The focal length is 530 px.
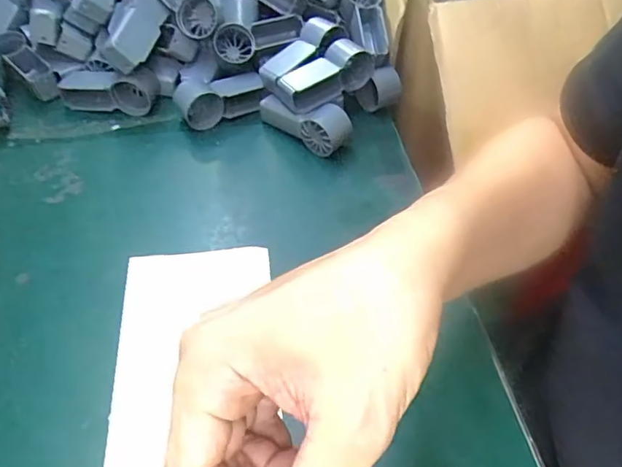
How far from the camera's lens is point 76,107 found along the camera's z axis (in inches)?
21.41

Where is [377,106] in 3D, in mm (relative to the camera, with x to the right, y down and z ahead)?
(67, -127, 536)

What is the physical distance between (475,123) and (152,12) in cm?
32.8

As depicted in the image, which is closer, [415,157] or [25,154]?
[25,154]

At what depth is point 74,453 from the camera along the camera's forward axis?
326mm

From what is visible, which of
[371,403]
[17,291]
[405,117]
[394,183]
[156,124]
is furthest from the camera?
[405,117]

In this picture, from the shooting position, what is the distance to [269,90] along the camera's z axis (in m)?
0.518

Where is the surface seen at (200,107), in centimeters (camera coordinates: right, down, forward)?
(-10.6, -12.2, 51.8)

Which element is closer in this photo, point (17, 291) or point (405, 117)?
point (17, 291)

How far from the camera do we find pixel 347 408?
0.174m

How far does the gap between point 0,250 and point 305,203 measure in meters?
0.248

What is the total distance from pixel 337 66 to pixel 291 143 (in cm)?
8.6

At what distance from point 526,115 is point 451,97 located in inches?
2.91

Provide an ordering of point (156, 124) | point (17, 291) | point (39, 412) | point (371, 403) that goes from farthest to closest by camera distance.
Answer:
1. point (156, 124)
2. point (17, 291)
3. point (39, 412)
4. point (371, 403)

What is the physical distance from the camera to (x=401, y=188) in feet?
1.560

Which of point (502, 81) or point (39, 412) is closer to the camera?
point (39, 412)

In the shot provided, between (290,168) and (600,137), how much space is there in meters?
0.268

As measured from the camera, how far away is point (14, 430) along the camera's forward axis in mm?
333

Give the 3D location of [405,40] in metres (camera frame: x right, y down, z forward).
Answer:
(0.092, -0.188, 0.517)

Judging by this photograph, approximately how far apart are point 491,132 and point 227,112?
0.254 m

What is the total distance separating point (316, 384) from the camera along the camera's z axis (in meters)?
0.178

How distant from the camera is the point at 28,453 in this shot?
324mm

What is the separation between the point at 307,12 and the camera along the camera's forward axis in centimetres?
54.6
